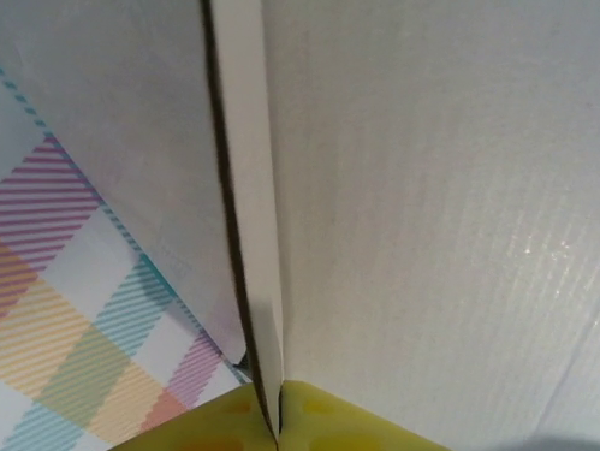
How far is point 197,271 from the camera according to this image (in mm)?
451

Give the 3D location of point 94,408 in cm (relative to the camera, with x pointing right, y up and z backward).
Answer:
(-22.5, -20.0, -49.8)

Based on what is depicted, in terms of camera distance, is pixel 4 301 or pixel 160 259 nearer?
pixel 4 301

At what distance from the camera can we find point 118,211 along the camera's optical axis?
41.9 cm

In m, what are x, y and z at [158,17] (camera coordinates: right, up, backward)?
(-0.068, 0.100, -0.223)

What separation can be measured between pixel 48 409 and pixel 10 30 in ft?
1.150

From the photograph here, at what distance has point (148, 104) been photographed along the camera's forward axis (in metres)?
0.279

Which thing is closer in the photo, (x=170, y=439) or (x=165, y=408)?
(x=170, y=439)

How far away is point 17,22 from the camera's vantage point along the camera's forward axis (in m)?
0.268

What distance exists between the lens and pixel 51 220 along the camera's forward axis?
0.407m

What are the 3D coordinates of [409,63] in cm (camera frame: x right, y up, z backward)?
(2.4, 3.6, -10.6)

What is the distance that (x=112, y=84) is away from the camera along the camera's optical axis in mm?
278

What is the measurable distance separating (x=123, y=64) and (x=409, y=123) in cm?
20.5

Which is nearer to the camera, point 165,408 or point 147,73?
point 147,73

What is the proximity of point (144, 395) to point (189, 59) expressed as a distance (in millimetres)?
464

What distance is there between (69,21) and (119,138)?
3.48 inches

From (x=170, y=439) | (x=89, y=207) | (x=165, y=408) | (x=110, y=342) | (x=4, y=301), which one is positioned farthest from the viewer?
(x=165, y=408)

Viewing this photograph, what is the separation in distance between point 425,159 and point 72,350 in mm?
450

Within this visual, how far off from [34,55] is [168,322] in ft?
1.228

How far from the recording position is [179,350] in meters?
0.615

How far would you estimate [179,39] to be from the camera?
0.228 metres

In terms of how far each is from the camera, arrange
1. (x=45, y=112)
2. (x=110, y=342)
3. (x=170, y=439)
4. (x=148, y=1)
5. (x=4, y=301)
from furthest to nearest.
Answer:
(x=110, y=342) → (x=4, y=301) → (x=45, y=112) → (x=148, y=1) → (x=170, y=439)

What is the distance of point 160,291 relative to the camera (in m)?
0.559
